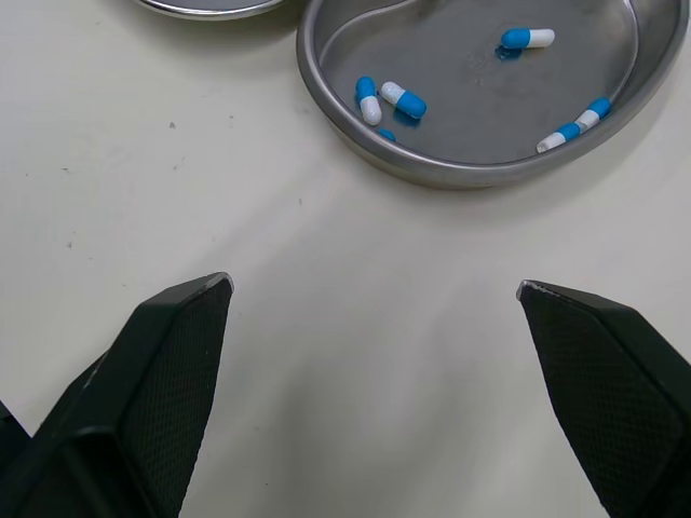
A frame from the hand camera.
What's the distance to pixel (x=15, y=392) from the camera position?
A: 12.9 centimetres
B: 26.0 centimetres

A

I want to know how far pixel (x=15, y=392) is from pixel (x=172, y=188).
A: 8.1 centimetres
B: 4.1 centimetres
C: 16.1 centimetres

A

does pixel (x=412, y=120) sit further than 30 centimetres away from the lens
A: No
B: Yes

A

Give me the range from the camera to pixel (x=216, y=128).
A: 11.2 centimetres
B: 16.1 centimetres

B

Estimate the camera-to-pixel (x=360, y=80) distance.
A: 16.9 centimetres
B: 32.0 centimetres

A

